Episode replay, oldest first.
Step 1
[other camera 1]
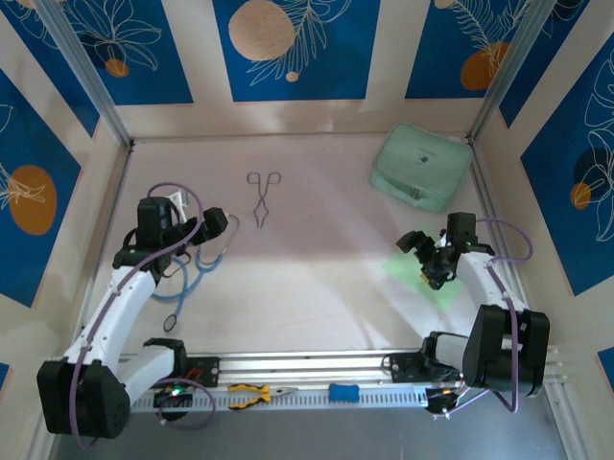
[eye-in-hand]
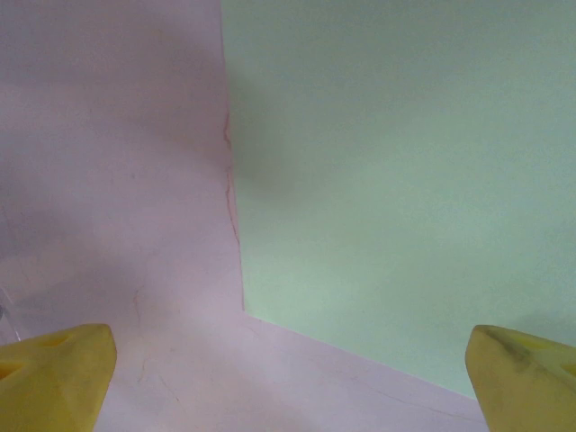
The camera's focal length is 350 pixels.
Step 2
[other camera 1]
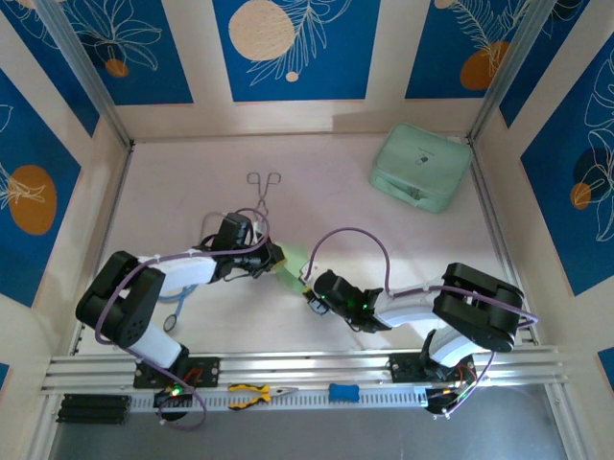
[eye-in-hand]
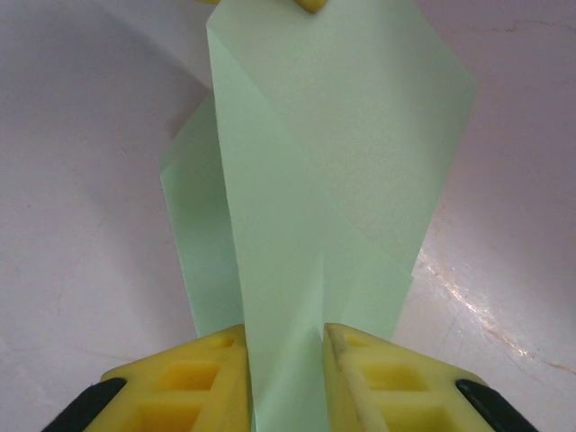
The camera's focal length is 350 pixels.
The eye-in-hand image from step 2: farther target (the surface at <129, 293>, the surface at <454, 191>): The surface at <454, 191>.
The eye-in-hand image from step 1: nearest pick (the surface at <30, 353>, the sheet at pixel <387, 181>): The surface at <30, 353>.
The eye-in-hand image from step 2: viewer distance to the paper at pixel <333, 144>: 13.3 cm.
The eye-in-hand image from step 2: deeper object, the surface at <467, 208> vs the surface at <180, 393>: The surface at <467, 208>.
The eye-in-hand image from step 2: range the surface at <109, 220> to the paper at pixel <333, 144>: 8.4 cm.
